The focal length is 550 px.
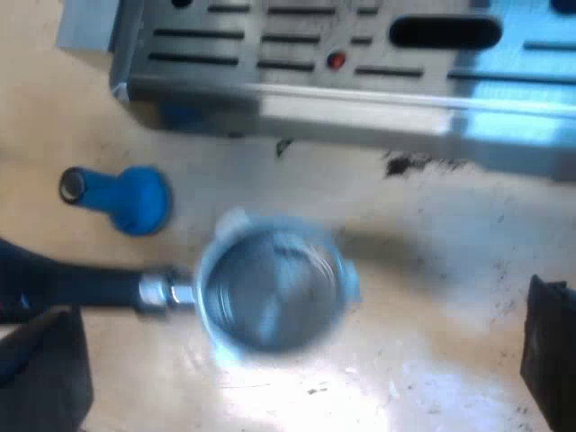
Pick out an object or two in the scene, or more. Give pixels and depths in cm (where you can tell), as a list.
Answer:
- holder (271,288)
- machine (359,81): 29.4 cm

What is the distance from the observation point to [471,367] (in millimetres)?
308

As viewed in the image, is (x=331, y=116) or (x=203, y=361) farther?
(x=203, y=361)

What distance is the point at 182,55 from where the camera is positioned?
34.3cm

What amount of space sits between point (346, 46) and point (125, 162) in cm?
20.3

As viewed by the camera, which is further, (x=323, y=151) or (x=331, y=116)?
(x=323, y=151)

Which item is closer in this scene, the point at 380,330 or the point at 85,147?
the point at 380,330

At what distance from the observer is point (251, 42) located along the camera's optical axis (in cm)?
32.4

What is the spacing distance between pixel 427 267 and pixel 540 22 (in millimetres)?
141

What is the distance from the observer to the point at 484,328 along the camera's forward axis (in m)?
0.308

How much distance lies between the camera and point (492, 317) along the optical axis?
1.009 feet

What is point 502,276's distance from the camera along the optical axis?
1.012 ft

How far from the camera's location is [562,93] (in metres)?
0.255

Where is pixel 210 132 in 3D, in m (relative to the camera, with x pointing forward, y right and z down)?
(0.383, -0.060, -0.065)

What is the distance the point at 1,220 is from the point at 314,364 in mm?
295

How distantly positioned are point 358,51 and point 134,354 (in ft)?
0.837

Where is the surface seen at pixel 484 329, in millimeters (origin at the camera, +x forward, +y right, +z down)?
(308, 105, 58)

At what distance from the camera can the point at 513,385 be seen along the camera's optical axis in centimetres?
29.9
